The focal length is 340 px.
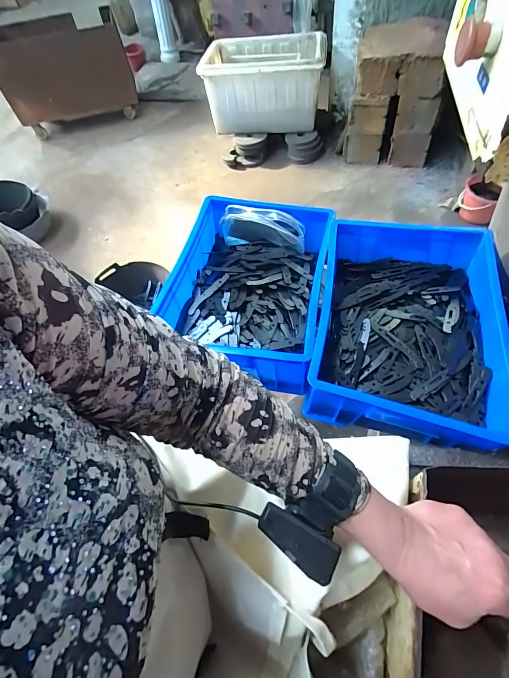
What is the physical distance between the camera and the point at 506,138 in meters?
0.295

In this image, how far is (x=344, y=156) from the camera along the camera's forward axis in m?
1.984

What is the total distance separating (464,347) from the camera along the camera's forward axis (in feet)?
1.917

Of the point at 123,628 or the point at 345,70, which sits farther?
the point at 345,70

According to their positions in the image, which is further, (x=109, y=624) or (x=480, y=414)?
(x=480, y=414)

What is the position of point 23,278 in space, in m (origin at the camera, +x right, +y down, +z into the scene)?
(-0.124, -0.033, 0.182)

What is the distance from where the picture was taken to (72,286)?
212 millimetres

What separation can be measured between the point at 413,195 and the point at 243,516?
2.118 metres

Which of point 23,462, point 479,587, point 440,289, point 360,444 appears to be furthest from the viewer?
point 440,289

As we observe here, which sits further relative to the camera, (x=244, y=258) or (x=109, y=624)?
(x=244, y=258)

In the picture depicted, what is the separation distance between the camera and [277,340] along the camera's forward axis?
2.244ft

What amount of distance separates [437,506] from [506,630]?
0.213 metres

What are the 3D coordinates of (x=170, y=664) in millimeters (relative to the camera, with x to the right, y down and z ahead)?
(-77, 300, 338)

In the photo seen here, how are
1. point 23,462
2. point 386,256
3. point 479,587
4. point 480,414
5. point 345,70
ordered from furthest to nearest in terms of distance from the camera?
point 345,70 → point 386,256 → point 480,414 → point 479,587 → point 23,462

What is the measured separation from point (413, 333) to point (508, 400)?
0.183 m

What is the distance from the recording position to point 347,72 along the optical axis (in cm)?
185.3

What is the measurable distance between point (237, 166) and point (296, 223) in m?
1.563

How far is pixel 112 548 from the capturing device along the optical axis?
0.654 ft

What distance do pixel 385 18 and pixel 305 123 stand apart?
2.823ft

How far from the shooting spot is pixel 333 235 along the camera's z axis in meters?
0.697

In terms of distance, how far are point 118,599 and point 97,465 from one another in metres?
0.071

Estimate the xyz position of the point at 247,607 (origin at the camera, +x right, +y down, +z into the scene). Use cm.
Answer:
(-0.7, 27.8, 37.6)

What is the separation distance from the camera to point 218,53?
189.4cm
